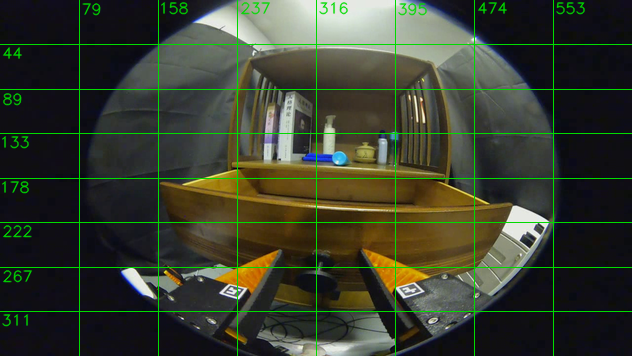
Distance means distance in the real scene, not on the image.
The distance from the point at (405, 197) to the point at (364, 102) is 50.2 centimeters.
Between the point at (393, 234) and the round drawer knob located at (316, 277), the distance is 8.3 centimeters.
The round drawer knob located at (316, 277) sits 11.4 centimeters from the camera.
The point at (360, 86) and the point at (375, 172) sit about 49.9 centimeters from each other.
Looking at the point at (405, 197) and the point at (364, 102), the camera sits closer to the point at (405, 197).
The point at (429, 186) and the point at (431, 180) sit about 1.9 centimeters from each other.
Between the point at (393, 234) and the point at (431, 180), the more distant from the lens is the point at (431, 180).
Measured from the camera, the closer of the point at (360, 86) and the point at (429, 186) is the point at (429, 186).
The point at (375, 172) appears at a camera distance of 33.1 centimeters.
